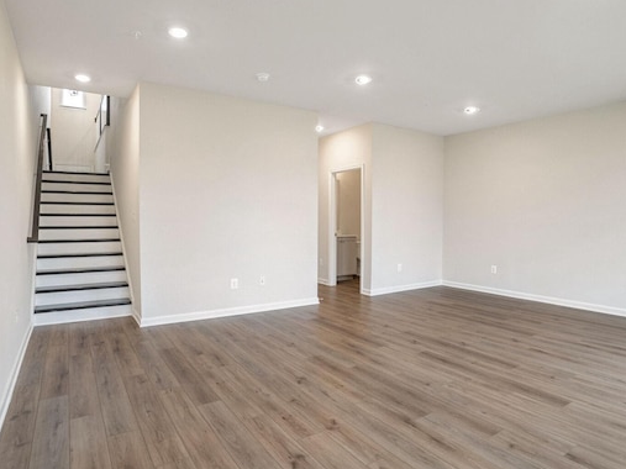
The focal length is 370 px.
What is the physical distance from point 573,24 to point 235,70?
9.52 ft

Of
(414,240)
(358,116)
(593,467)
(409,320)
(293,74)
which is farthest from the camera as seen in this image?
(414,240)

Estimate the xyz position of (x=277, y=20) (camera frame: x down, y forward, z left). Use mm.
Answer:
(-1634, 2767, 278)

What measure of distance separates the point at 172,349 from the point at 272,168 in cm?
258

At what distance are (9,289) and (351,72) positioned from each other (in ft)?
11.8

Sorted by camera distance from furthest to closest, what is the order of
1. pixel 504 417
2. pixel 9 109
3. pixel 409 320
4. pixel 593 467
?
pixel 409 320 > pixel 9 109 > pixel 504 417 > pixel 593 467

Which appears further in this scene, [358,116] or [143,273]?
[358,116]

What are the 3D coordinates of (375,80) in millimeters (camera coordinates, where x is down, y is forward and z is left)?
(-1693, 4059, -683)

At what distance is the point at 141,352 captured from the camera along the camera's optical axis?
10.7 feet

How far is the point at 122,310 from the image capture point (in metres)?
4.44

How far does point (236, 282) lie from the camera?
4.63 m

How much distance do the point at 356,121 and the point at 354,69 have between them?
2.12m

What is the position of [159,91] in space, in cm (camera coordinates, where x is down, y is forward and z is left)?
(-162, 405, 174)

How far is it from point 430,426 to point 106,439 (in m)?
1.85

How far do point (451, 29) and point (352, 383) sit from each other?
2858 millimetres

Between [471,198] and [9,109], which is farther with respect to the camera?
[471,198]

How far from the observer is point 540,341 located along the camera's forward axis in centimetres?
386

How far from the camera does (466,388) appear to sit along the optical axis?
274 cm

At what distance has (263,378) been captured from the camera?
281 centimetres

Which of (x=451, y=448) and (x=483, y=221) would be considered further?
(x=483, y=221)

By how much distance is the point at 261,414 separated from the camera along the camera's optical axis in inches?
90.5

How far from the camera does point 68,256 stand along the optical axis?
4.69m

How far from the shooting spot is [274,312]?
4.77 metres
